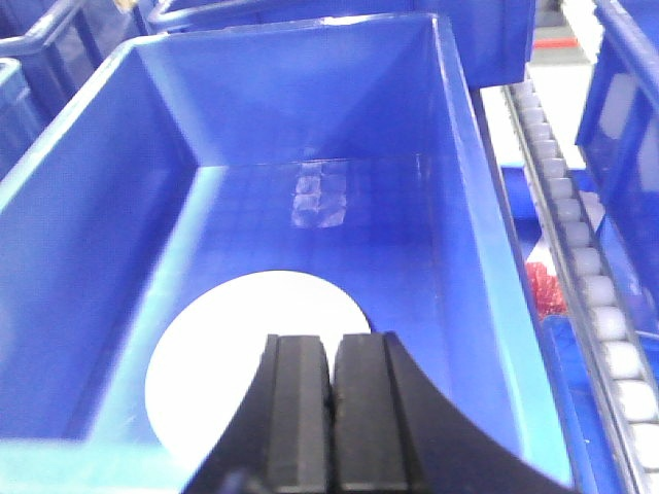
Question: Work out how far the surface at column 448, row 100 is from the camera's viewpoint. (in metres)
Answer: Around 0.418 meters

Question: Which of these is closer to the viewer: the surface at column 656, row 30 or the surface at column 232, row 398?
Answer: The surface at column 232, row 398

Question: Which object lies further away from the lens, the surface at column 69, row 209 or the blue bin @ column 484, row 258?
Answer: The surface at column 69, row 209

